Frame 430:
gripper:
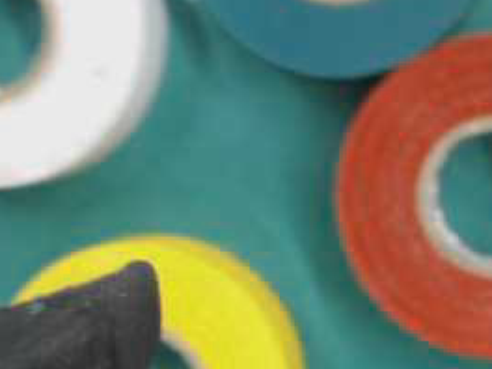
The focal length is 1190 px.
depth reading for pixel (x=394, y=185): 27 cm
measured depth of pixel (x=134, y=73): 29 cm
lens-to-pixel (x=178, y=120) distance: 30 cm
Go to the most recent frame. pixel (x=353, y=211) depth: 28 cm
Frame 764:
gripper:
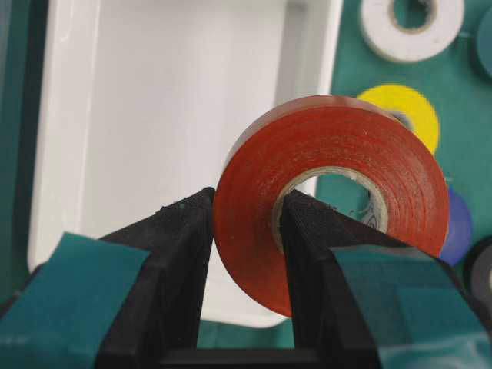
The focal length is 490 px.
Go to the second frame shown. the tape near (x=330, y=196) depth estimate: 41 cm
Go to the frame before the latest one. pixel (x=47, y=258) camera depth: 31 cm
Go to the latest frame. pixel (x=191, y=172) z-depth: 42 cm
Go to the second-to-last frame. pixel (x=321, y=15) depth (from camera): 28 cm
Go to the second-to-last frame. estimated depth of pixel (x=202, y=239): 30 cm
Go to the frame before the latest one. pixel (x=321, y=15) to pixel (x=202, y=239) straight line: 7 cm
